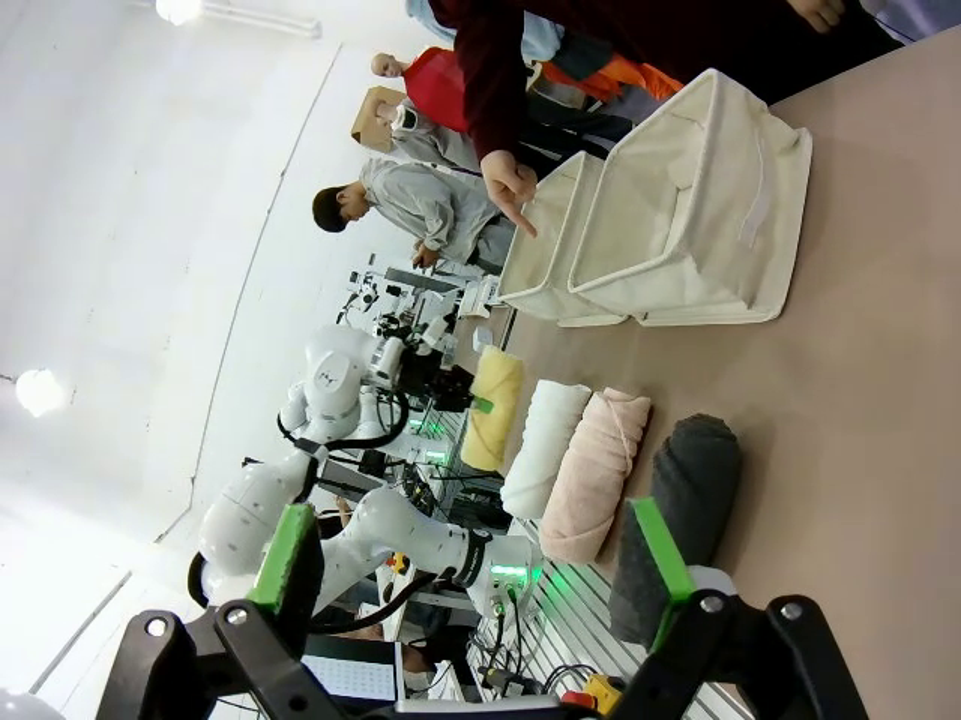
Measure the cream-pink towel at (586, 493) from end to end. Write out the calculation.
True size ~ 21.2 cm
Opposite edges: (563, 560), (621, 393)
Size in pixels = sqrt((621 - 563)**2 + (560 - 393)**2) = 177 px
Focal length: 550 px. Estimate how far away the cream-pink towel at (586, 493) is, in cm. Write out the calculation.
Distance = focal length * true size / size in pixels = 550 * 21.2 / 177 = 65.9 cm
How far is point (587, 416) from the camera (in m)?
0.644
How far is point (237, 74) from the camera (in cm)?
450.6
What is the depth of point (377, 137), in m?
4.124
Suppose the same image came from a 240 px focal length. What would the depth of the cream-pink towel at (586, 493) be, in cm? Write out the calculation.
Distance = focal length * true size / size in pixels = 240 * 21.2 / 177 = 28.7 cm
